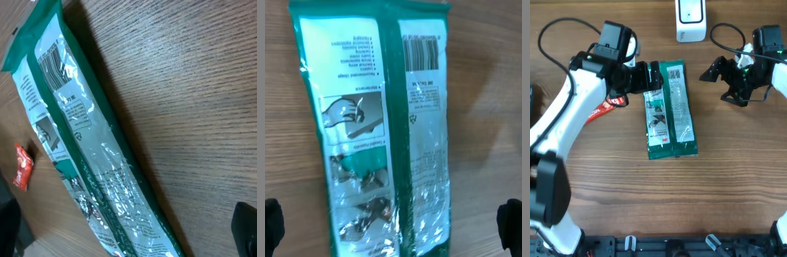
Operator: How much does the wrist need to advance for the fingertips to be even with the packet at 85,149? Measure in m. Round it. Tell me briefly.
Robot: Around 0.11 m to go.
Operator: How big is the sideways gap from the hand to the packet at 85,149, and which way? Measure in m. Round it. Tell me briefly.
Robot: Maybe 0.04 m left.
